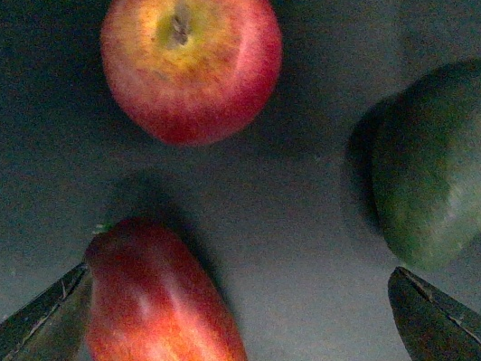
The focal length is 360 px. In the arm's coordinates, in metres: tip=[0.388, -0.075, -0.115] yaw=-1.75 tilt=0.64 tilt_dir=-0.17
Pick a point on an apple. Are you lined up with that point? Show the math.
Apple: pixel (192, 55)
Spot straight below the gripper: (224, 258)
Error right in the image ≈ -0.017 m
Error up in the image ≈ 0.076 m
Image right, in the arm's axes = (cos(yaw), sin(yaw)) = (cos(-1.75), sin(-1.75)) = (-0.178, -0.984)
Image up, in the arm's axes = (-sin(yaw), cos(yaw)) = (0.984, -0.178)
Move = error right * image right + error up * image up = -0.017 * (-0.178, -0.984) + 0.076 * (0.984, -0.178) = (0.078, 0.003) m
New position = tip + move = (0.388, -0.075) + (0.078, 0.003) = (0.466, -0.072) m
Distance to move = sqrt(0.078^2 + 0.003^2) = 0.078 m
Lined up (within 0.02 m)? 0.078 >= 0.02, so no
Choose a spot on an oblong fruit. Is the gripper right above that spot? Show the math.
Oblong fruit: pixel (165, 328)
Spot straight below the gripper: (224, 258)
Error right in the image ≈ -0.026 m
Error up in the image ≈ -0.027 m
Image right, in the arm's axes = (cos(yaw), sin(yaw)) = (cos(-1.75), sin(-1.75)) = (-0.178, -0.984)
Image up, in the arm's axes = (-sin(yaw), cos(yaw)) = (0.984, -0.178)
Move = error right * image right + error up * image up = -0.026 * (-0.178, -0.984) + (-0.027) * (0.984, -0.178) = (-0.022, 0.030) m
New position = tip + move = (0.388, -0.075) + (-0.022, 0.030) = (0.366, -0.045) m
Distance to move = sqrt((-0.022)^2 + 0.030^2) = 0.037 m
Lined up (within 0.02 m)? 0.037 >= 0.02, so no
